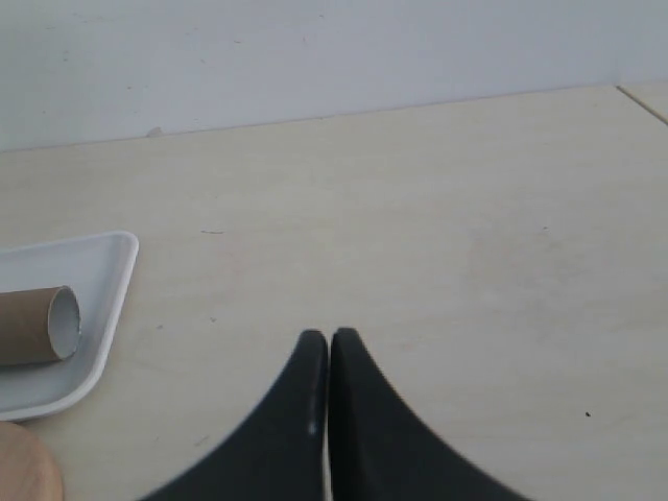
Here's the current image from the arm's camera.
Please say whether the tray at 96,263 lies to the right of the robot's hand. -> no
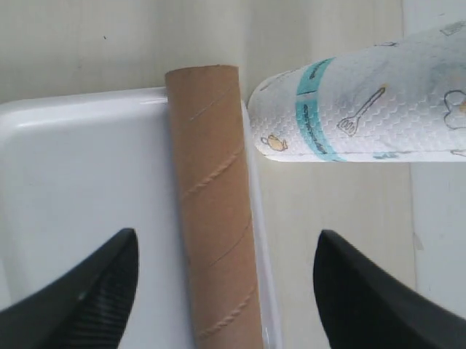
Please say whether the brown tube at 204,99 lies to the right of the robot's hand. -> no
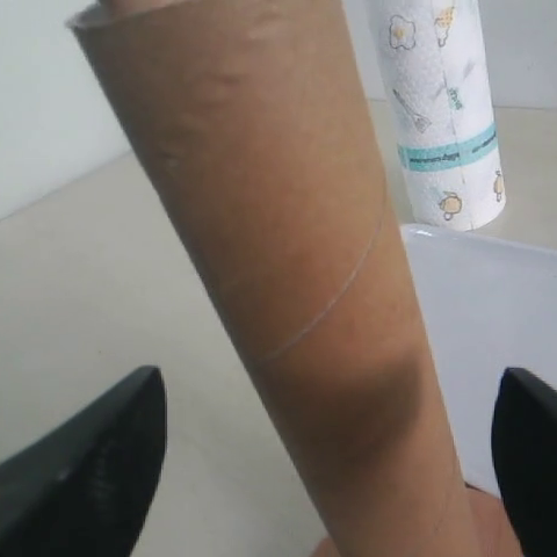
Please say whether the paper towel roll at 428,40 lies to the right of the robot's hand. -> yes
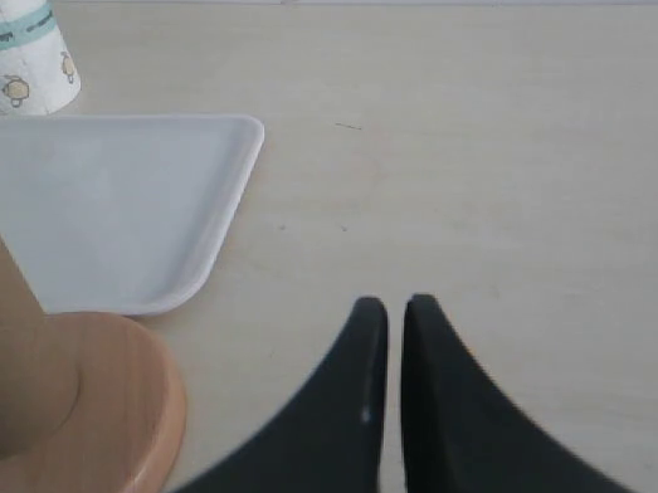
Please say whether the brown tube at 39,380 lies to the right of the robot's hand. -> no
